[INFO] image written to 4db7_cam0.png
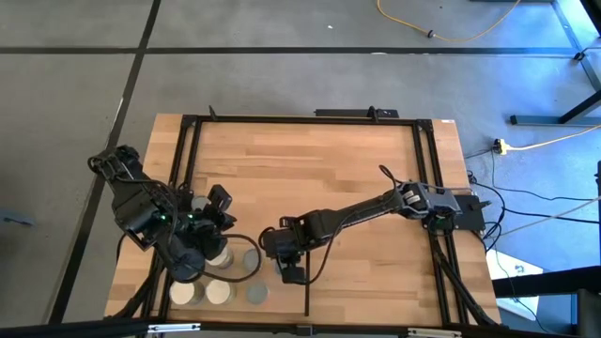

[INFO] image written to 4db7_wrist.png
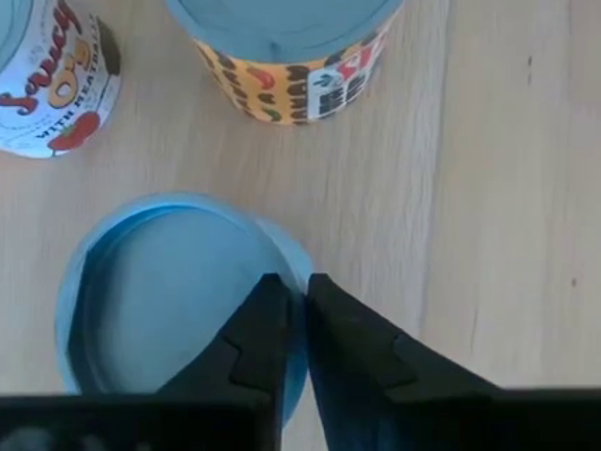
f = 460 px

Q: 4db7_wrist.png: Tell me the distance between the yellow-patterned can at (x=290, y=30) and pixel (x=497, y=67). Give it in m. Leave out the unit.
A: 0.130
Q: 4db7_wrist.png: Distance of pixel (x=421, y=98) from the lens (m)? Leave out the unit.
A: 0.159
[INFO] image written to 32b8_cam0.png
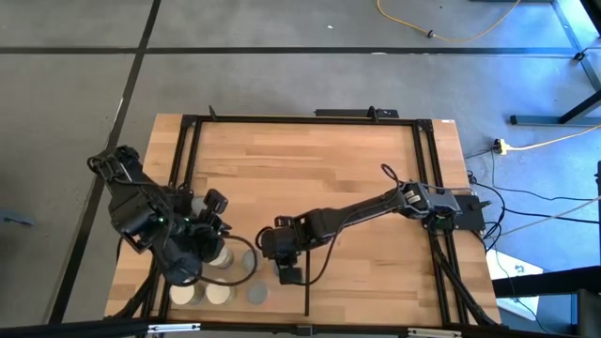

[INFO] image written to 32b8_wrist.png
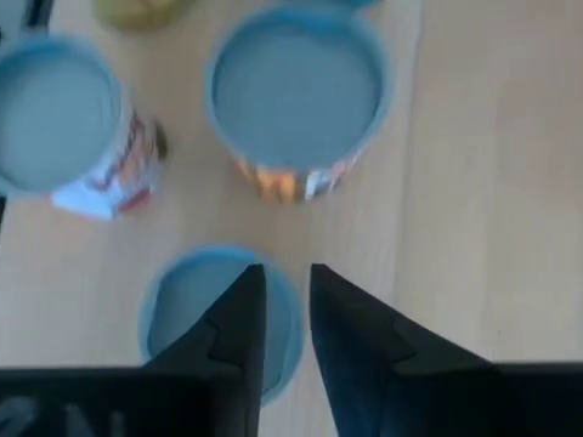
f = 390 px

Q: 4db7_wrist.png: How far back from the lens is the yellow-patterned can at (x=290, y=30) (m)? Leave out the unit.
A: 0.108
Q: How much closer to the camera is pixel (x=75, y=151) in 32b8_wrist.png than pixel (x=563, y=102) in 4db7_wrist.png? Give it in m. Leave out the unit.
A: 0.061
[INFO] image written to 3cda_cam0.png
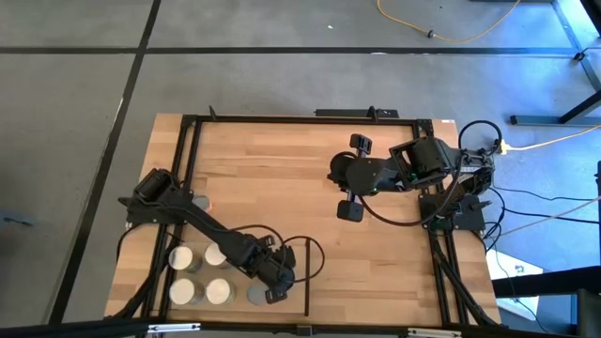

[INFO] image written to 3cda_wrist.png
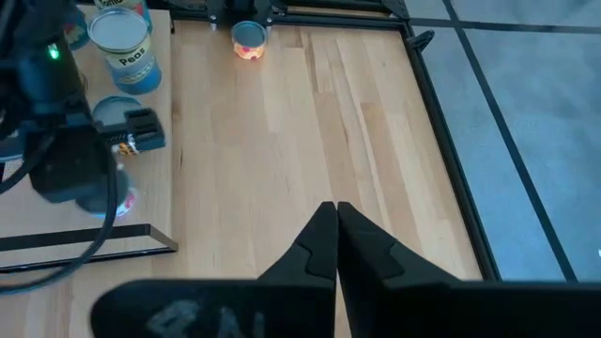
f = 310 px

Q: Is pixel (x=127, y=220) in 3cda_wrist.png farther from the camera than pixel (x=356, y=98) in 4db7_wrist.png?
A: Yes.
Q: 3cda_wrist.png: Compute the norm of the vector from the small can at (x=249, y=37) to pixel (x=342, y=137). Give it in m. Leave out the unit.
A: 0.253
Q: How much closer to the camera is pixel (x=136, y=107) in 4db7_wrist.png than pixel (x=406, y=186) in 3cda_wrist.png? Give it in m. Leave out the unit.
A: 0.392
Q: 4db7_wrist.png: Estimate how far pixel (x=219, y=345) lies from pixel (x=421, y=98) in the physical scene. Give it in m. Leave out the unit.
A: 0.122
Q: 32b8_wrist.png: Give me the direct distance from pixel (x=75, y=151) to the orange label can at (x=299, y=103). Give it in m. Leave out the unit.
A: 0.085
